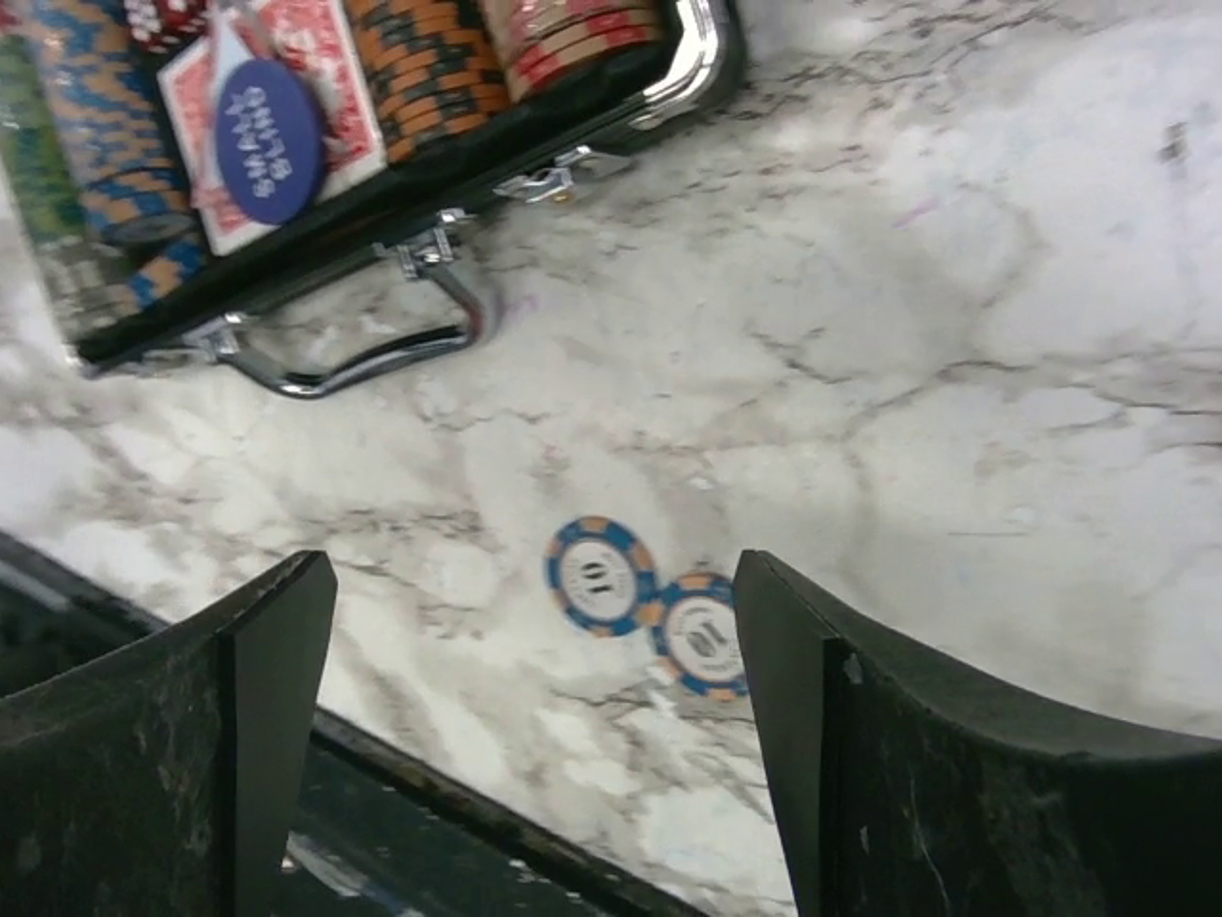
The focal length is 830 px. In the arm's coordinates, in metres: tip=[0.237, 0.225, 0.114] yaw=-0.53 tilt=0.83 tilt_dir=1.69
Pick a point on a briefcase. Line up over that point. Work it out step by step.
Briefcase: pixel (524, 94)
Going straight down, the gripper lands at: (749, 457)
Offset right in the image ≈ -0.038 m
Offset up in the image ≈ 0.091 m
Image right, in the arm's axes = (cos(yaw), sin(yaw)) = (cos(-0.53), sin(-0.53)) = (0.863, -0.506)
Image up, in the arm's axes = (-sin(yaw), cos(yaw)) = (0.506, 0.863)
Move = offset right * image right + offset up * image up = -0.038 * (0.863, -0.506) + 0.091 * (0.506, 0.863) = (0.013, 0.098) m
Goal = tip + move = (0.237, 0.225) + (0.013, 0.098) = (0.250, 0.323) m
Length of the move = sqrt(0.013^2 + 0.098^2) = 0.099 m
Lined up before the move (within 0.02 m)? 0.099 >= 0.02, so no
